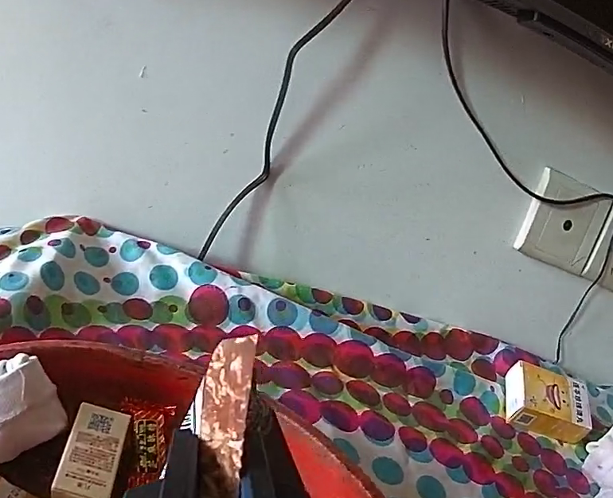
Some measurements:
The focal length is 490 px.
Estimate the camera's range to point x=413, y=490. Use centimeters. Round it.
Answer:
29
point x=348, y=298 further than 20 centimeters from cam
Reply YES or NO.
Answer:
YES
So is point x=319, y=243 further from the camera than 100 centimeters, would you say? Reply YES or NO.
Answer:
NO
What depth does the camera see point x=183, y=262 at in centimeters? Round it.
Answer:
41
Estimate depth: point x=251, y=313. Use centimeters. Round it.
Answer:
40
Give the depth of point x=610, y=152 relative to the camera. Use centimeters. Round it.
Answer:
40
